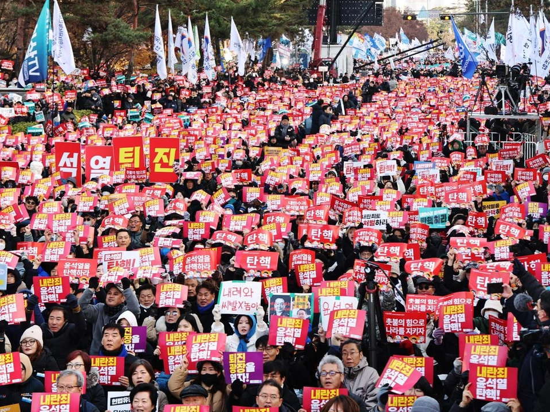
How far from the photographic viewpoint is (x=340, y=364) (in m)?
6.81

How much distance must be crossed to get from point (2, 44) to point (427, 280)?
38819mm

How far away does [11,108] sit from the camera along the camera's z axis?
2379 cm

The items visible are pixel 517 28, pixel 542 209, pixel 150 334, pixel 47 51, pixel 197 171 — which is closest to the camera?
pixel 150 334

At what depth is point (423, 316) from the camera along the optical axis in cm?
777

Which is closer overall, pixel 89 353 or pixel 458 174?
pixel 89 353

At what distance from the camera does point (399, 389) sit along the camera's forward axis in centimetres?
644

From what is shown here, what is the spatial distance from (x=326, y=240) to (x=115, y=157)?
5.36m

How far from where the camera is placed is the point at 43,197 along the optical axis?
48.1 feet

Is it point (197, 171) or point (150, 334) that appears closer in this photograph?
point (150, 334)

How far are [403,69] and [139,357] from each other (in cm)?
5709

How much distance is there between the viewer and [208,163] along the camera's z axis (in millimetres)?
17074

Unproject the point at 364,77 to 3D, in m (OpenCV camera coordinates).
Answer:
(4.79, -6.87, 53.55)

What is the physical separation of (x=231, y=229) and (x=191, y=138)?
30.0 ft

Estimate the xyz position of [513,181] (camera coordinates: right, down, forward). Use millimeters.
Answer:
(3569, -365, 15038)

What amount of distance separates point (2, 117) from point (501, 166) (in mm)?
11554

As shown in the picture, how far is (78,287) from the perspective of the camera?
978 centimetres

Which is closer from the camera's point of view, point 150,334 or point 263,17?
point 150,334

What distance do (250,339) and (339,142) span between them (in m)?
13.2

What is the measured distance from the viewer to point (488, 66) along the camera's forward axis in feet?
182

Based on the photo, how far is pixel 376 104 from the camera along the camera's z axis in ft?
103

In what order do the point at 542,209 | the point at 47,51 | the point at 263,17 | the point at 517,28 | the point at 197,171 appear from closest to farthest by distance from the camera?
the point at 542,209
the point at 197,171
the point at 47,51
the point at 517,28
the point at 263,17

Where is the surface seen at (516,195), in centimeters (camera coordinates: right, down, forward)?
(338, -14, 1402)
